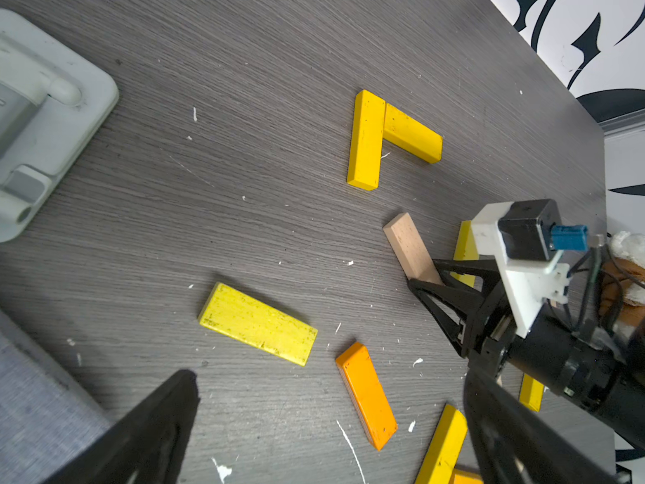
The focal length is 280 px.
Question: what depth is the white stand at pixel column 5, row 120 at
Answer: 13.8 centimetres from the camera.

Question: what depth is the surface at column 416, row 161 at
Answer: 32.2 centimetres from the camera.

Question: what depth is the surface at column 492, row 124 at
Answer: 41.4 centimetres from the camera.

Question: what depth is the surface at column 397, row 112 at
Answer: 29.1 centimetres from the camera.

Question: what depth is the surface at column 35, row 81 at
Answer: 14.3 centimetres from the camera.

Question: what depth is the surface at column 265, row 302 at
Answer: 22.3 centimetres from the camera.

